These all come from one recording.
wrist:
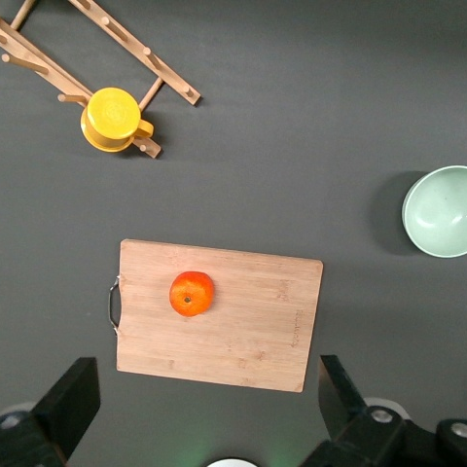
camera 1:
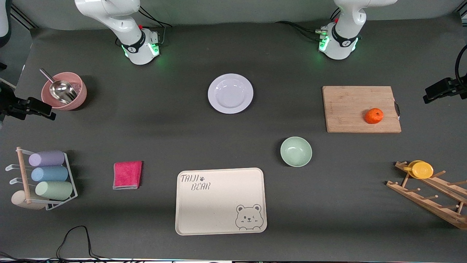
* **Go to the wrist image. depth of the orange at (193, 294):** 57 centimeters
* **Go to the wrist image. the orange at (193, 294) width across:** 7 centimeters
